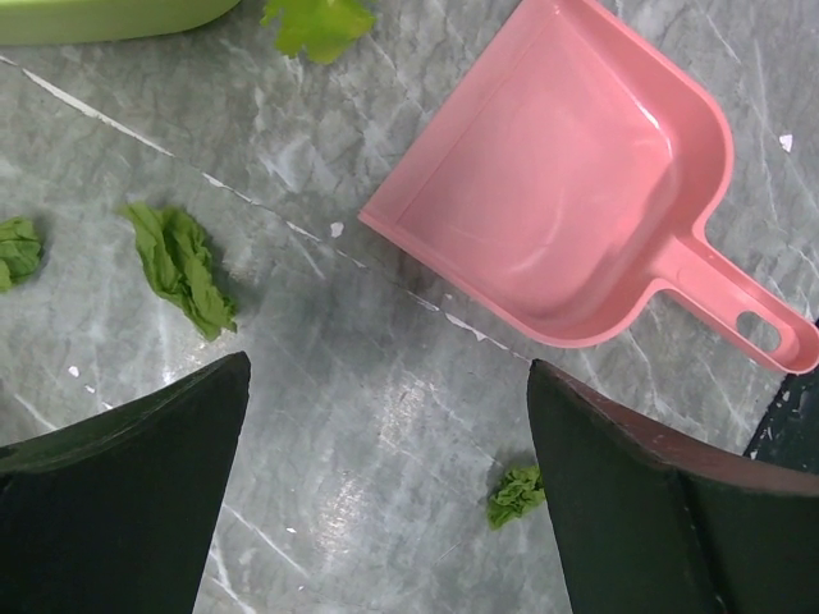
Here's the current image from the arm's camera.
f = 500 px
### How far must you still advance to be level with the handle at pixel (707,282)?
Approximately 78 mm.

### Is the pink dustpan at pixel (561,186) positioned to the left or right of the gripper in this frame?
Easy: right.

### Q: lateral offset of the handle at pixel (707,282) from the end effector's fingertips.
144 mm right, roughly.

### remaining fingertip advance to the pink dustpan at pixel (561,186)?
Estimated 122 mm.

